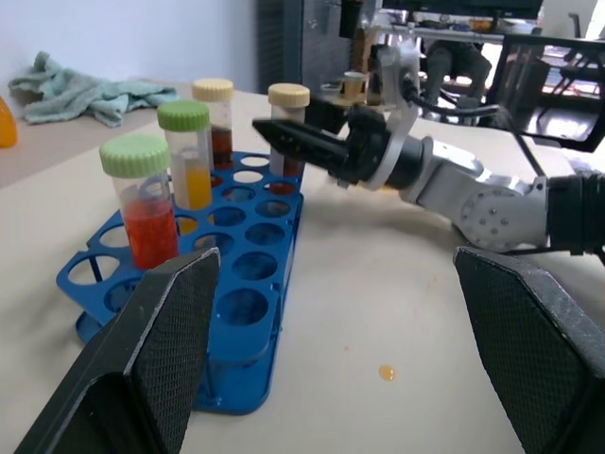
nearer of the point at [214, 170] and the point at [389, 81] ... the point at [389, 81]
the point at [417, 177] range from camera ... 325 mm
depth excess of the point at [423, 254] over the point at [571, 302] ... 254 mm
